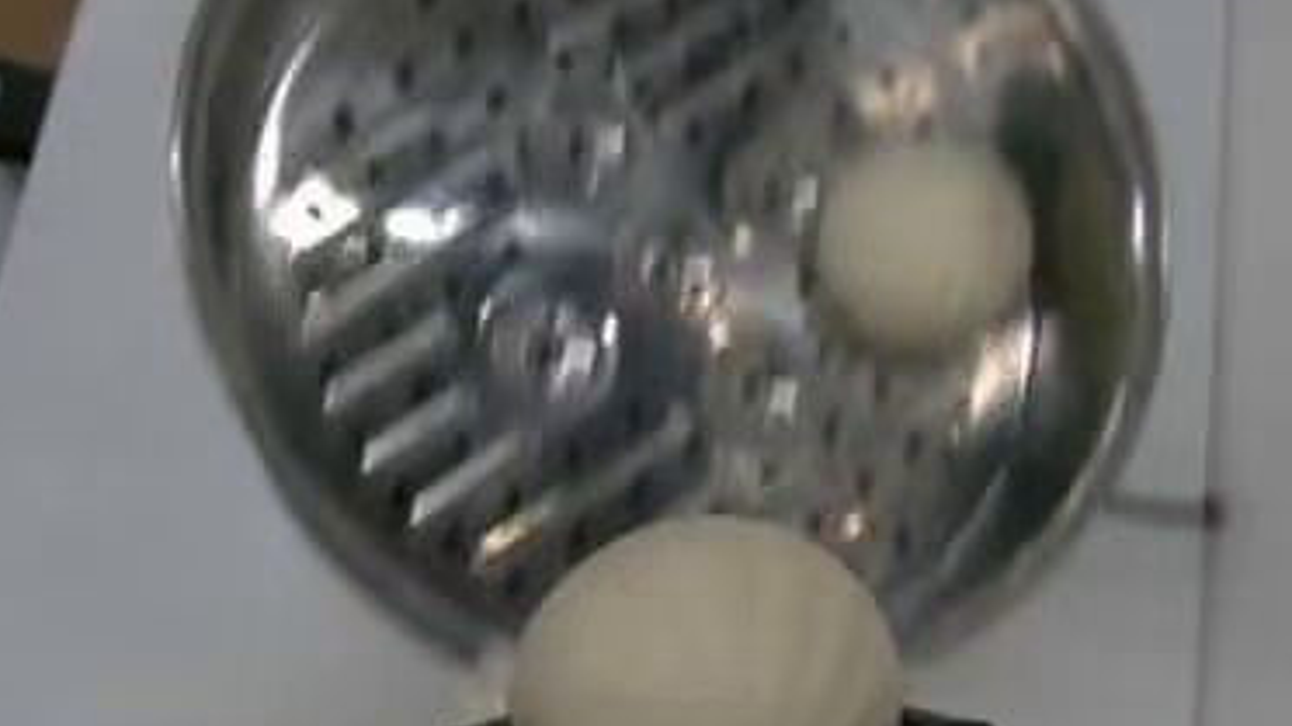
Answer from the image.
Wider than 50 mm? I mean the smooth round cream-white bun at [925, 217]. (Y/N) Y.
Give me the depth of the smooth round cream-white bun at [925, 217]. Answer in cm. Around 36.6 cm.
